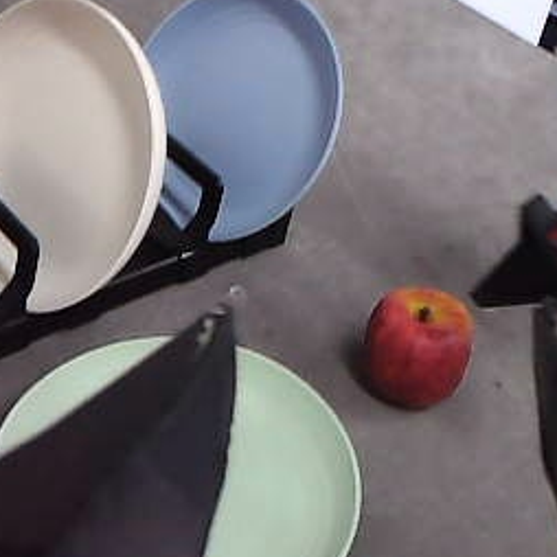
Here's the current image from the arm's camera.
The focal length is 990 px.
Width-wise, the apple comes in at 7.1 cm.
From where the picture was taken, the green plate is about 56.8 cm away.
